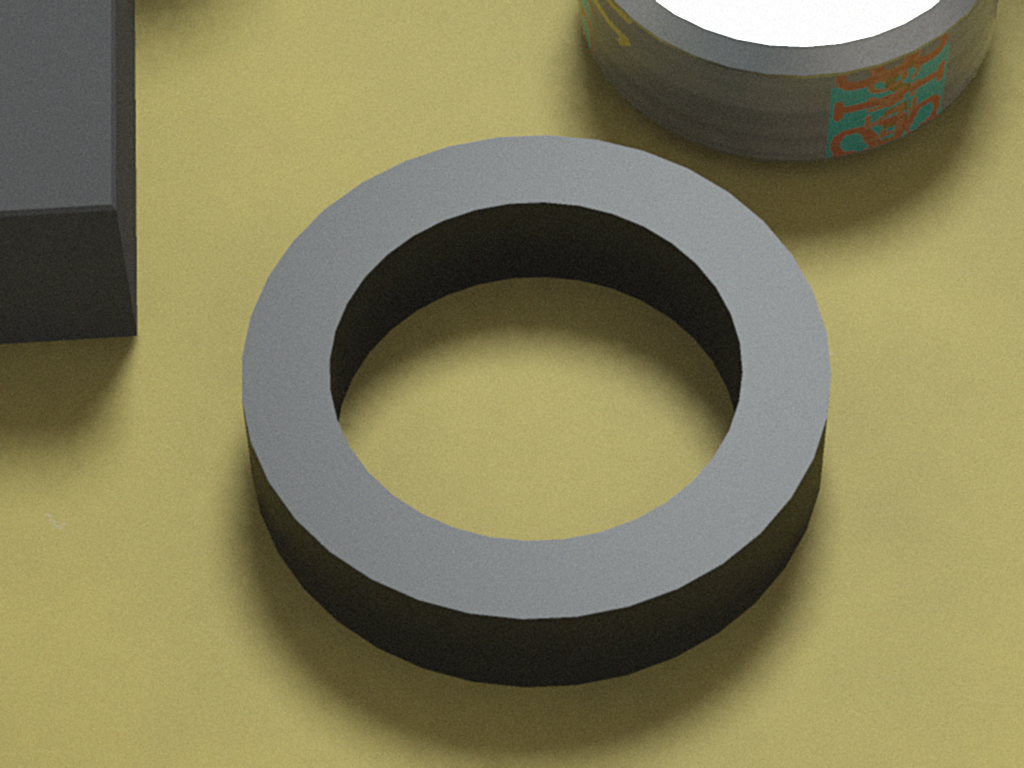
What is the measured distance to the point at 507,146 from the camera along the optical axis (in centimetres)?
70.7

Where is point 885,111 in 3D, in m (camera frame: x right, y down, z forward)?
(0.073, -0.053, 0.722)

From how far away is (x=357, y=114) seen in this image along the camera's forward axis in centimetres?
74.3

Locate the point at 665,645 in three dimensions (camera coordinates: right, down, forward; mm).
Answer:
(28, 47, 665)

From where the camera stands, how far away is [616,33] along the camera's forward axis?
2.382 feet

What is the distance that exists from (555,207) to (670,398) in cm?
4.2

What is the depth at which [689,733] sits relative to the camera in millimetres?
661

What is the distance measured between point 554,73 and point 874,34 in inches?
2.89

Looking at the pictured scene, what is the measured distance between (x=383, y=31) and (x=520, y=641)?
0.519 feet

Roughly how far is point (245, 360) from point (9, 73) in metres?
0.07

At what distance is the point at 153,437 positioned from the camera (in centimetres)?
69.9

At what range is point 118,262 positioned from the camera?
69.2 cm

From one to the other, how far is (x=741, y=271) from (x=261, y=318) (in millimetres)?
90

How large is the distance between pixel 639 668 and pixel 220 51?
0.553ft

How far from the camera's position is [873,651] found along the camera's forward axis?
0.67 meters

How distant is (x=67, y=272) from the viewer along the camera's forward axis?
2.276 ft

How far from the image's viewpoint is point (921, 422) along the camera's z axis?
0.70m

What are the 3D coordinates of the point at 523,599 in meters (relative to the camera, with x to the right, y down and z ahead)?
(0.002, 0.038, 0.649)
